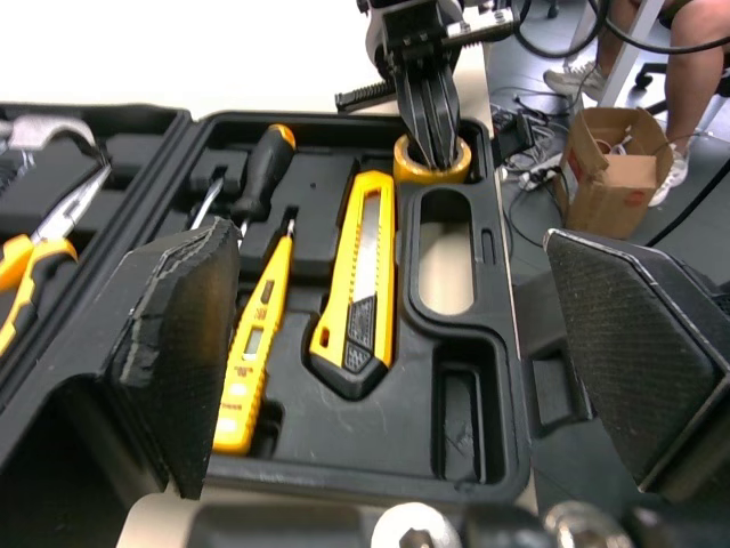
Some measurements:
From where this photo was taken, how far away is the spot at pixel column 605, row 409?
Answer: roughly 3.2 inches
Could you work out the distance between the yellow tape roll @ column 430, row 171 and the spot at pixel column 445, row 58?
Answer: roughly 2.7 inches
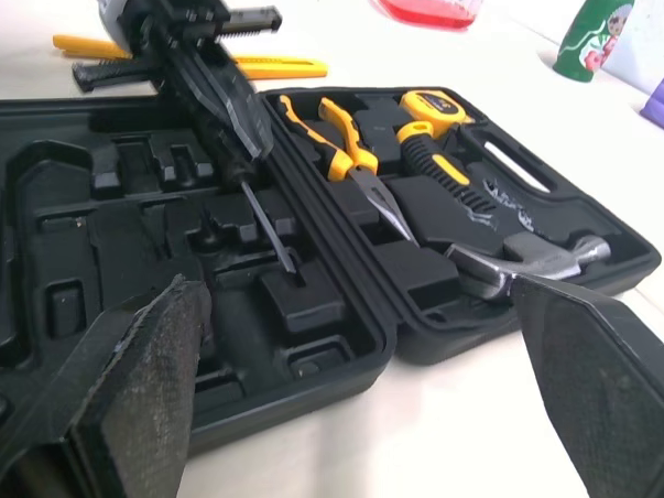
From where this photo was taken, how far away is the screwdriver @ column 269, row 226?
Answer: roughly 8.5 inches
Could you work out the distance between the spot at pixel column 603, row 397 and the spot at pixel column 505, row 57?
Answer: roughly 24.8 inches
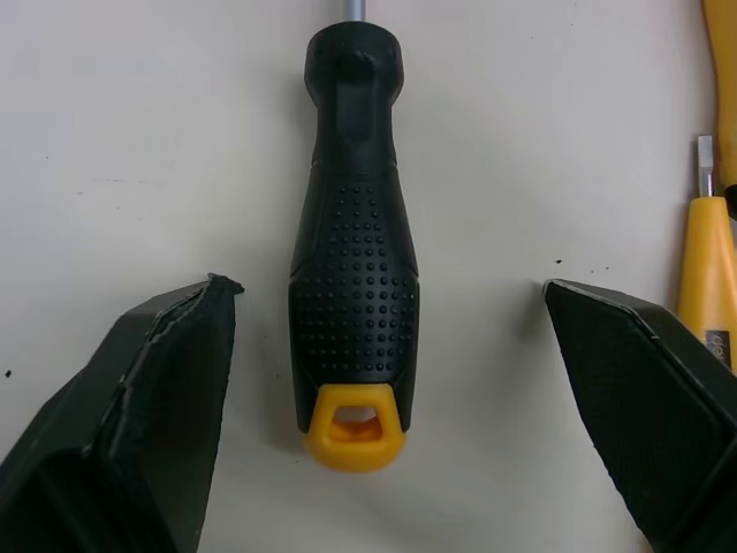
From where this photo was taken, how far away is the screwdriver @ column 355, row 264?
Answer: roughly 3.2 inches
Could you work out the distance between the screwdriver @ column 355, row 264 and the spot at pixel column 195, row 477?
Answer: roughly 1.7 inches
